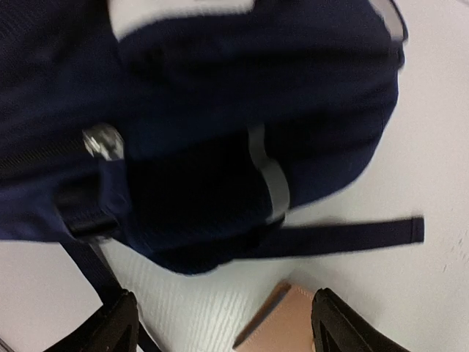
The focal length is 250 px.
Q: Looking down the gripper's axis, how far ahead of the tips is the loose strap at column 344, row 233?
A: Moving straight along its axis, the tool tip reaches the level of the loose strap at column 344, row 233 after 92mm.
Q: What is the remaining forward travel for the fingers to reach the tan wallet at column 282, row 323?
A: Only counting the approach direction, the tan wallet at column 282, row 323 is forward of the fingertip plane by 41mm.
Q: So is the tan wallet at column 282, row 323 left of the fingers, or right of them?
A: Aligning the TCP with the tan wallet at column 282, row 323 requires a shift to the right.
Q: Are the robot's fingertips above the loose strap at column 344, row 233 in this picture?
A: No.
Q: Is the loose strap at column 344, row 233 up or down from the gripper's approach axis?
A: In the end effector's frame, pointing straight at the loose strap at column 344, row 233 requires the gripper to move down.
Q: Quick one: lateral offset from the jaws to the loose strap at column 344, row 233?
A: Centering the tool tip on the loose strap at column 344, row 233 calls for a sideways translation of 96mm to the right.
